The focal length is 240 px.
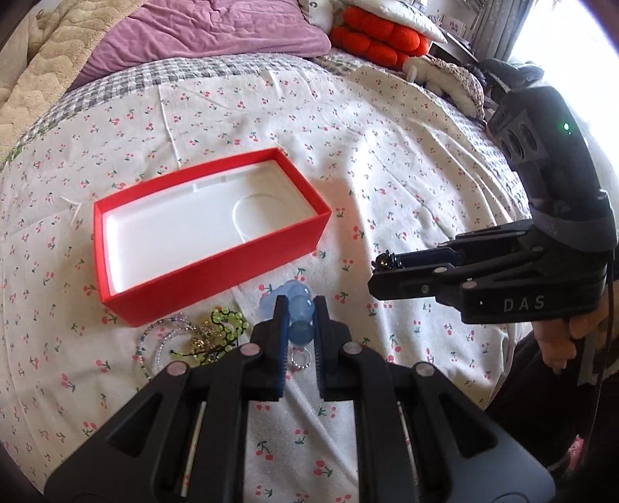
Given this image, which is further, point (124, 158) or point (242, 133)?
point (242, 133)

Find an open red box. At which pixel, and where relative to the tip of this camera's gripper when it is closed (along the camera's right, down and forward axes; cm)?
(217, 266), offset (-5.4, -2.0, 2.1)

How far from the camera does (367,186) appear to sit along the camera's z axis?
11.74 inches

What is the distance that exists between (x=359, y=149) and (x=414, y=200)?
0.11 meters

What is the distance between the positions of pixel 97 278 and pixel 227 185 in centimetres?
13.5

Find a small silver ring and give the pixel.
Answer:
(301, 357)

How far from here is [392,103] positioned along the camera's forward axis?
0.46 m

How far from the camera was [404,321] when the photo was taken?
200mm

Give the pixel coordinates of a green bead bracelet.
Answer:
(226, 321)

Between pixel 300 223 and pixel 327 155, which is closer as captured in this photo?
pixel 300 223

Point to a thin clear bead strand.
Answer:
(162,341)

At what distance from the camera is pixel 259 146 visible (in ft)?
0.95

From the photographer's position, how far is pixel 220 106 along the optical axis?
0.33 meters

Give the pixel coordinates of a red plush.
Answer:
(379,35)

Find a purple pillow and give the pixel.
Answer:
[217, 35]

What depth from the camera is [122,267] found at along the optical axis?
0.14 metres

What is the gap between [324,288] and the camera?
0.21m

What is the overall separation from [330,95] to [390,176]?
23.8 cm

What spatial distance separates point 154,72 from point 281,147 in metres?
0.32

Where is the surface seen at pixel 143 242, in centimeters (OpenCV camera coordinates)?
(-11.8, -0.1, 15.3)

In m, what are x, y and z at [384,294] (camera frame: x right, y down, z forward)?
(0.053, 0.032, 0.140)

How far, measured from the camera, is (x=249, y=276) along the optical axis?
7.58 inches

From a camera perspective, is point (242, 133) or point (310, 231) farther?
point (242, 133)
